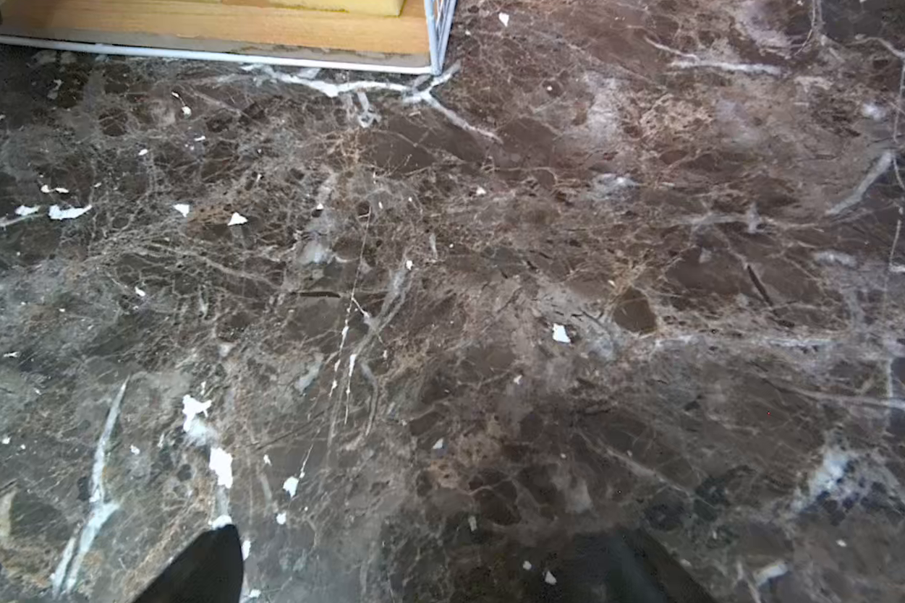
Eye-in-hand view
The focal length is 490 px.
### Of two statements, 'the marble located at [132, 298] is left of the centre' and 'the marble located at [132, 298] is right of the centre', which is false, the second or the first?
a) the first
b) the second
b

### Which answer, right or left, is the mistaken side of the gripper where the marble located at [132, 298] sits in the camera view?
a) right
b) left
a

